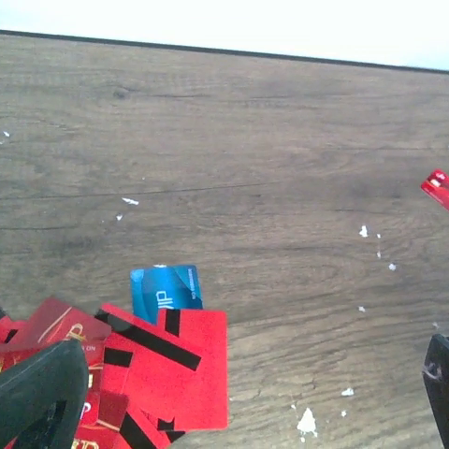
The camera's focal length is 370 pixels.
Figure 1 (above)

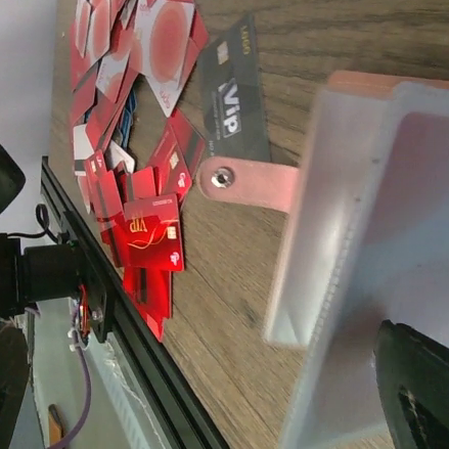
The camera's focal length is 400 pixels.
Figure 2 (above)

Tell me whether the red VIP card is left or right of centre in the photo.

left

